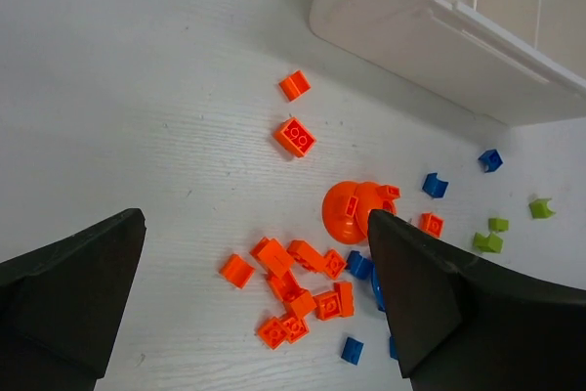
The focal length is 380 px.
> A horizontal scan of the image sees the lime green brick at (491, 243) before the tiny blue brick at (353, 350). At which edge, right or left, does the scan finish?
Left.
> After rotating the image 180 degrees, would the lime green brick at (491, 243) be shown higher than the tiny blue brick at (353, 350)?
No.
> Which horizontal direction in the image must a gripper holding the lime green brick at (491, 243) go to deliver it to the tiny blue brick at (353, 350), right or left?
Left.
